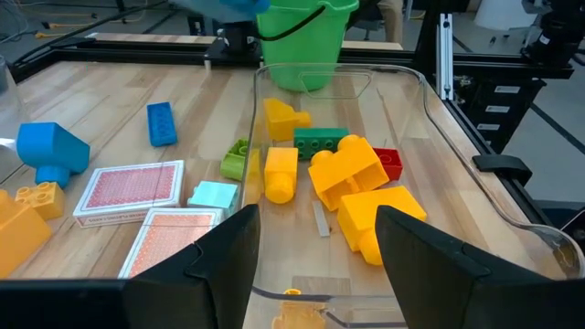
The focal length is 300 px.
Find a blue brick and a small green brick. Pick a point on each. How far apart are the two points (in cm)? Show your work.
Blue brick: pixel (161, 124), depth ≈ 37.9 cm
Small green brick: pixel (315, 140), depth ≈ 32.9 cm
Gap in the image plane ≈ 19.6 cm
Depth gap = 37.9 - 32.9 = 5.0 cm
Distance = sqrt(gap in the image plane^2 + depth gap^2) = sqrt(19.6^2 + 5.0^2) = 20.2 cm
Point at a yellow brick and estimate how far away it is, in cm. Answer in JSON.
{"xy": [43, 196], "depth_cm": 27.5}
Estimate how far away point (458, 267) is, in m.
0.062
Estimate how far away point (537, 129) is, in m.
2.041
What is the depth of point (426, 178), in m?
0.339
